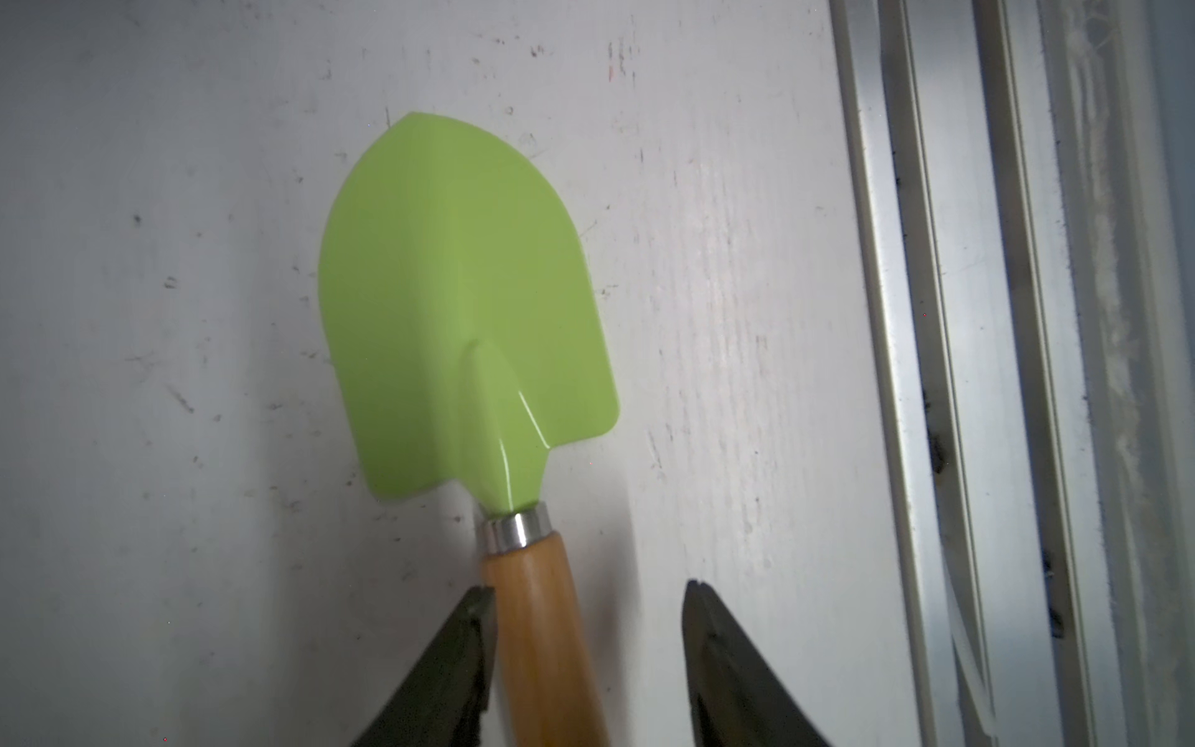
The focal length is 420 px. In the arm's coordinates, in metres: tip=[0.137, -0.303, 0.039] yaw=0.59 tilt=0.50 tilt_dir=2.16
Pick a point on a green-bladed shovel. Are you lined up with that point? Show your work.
Green-bladed shovel: at (465, 291)
Spot straight below the gripper: (590, 548)
Gap right in the picture ≈ -0.035 m
Gap up in the picture ≈ 0.070 m
Picture right, in the arm's axes = (cos(yaw), sin(yaw)) = (cos(0.59), sin(0.59)) = (0.831, 0.556)
Picture up, in the arm's axes = (-sin(yaw), cos(yaw)) = (-0.556, 0.831)
Move = gap right * picture right + gap up * picture up = -0.035 * (0.831, 0.556) + 0.070 * (-0.556, 0.831) = (-0.068, 0.039) m
New position = tip + move = (0.137, -0.303) + (-0.068, 0.039) = (0.069, -0.264) m
Length of the move = sqrt((-0.068)^2 + 0.039^2) = 0.078 m
Lined up (within 0.02 m)? 0.078 >= 0.02, so no
